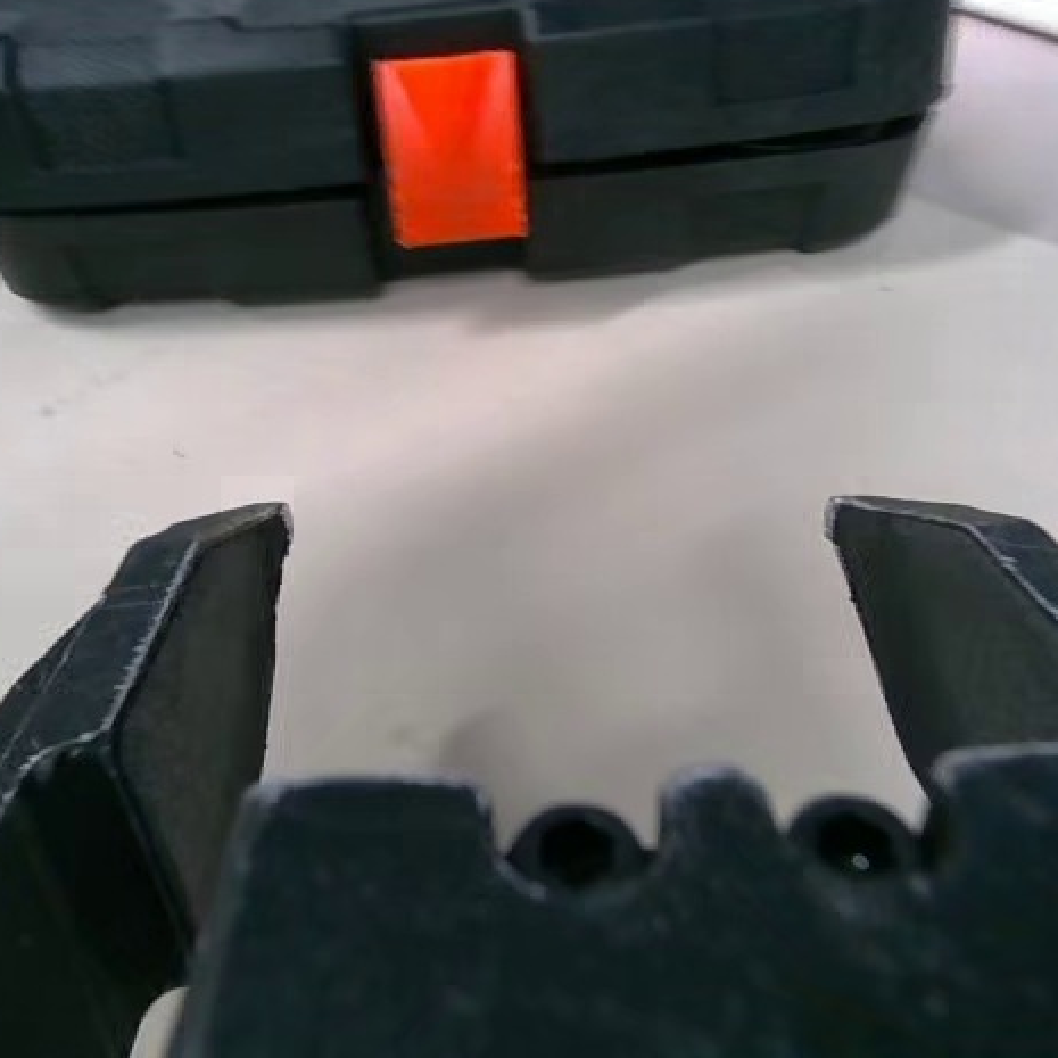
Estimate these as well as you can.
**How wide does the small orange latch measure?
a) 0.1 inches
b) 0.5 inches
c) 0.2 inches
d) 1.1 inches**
d)

